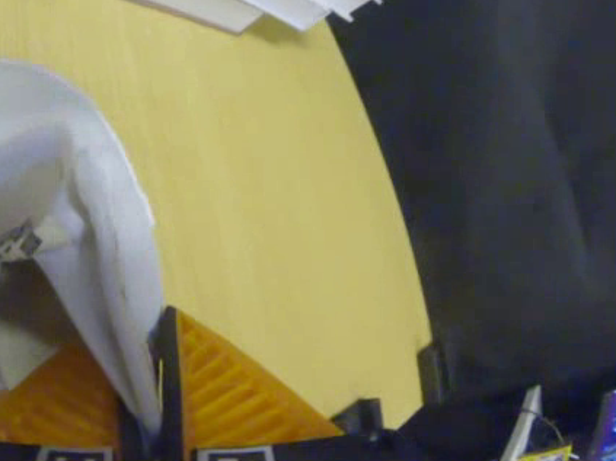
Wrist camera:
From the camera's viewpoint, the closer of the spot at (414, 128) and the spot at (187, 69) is the spot at (187, 69).
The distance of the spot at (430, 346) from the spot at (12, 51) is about 0.508 m.
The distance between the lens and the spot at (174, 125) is 0.300 m.
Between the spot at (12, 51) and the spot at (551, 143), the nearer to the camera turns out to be the spot at (12, 51).
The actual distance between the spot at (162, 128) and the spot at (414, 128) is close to 0.673 m.
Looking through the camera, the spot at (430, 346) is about 0.518 m away.
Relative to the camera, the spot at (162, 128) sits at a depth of 0.290 m.
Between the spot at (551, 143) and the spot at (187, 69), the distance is 0.661 m.
